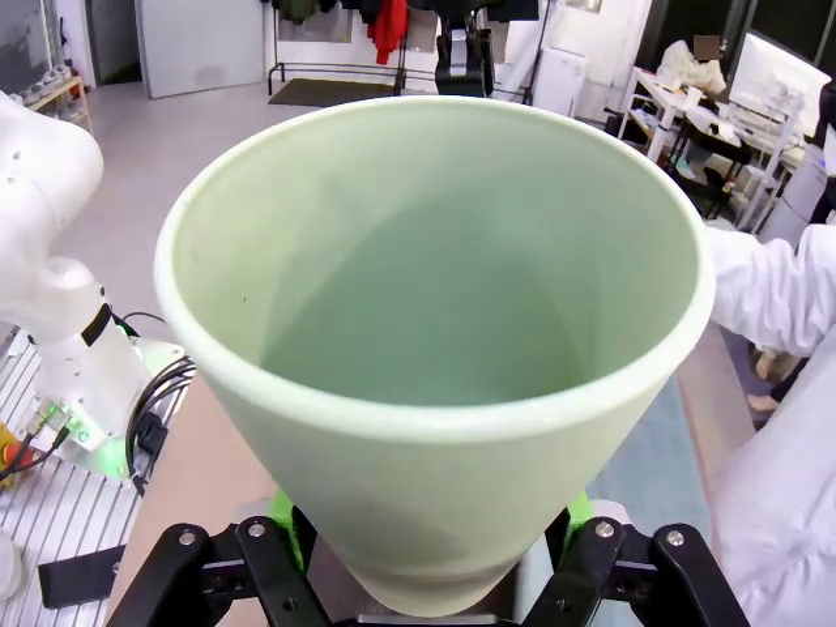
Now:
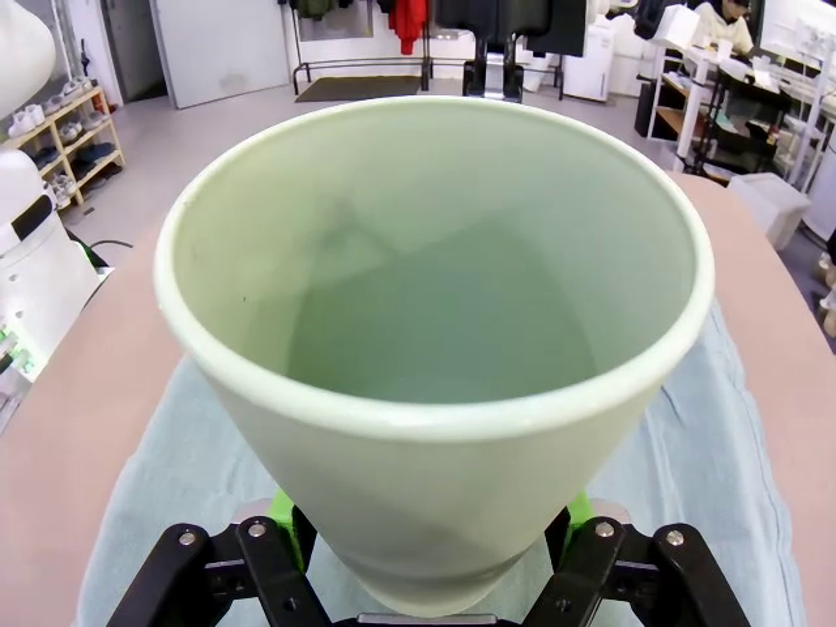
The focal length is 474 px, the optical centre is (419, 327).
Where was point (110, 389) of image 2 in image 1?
[223, 503]
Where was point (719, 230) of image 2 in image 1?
hidden
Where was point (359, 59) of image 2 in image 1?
[335, 64]
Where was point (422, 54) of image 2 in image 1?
[397, 64]
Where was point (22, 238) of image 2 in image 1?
[90, 344]
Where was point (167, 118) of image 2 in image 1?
[141, 107]
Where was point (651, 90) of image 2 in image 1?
[616, 124]
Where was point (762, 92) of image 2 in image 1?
[723, 144]
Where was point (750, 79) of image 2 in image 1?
[714, 129]
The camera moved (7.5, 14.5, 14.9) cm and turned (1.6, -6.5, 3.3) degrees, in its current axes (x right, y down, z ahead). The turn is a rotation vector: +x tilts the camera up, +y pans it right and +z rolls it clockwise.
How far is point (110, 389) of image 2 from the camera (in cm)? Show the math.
In image 1: (223, 503)
Lens distortion: too large to triangulate
Depth ≈ 26.3 cm
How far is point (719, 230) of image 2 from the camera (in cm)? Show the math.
In image 1: hidden, so can't triangulate
Depth ≈ 37.2 cm
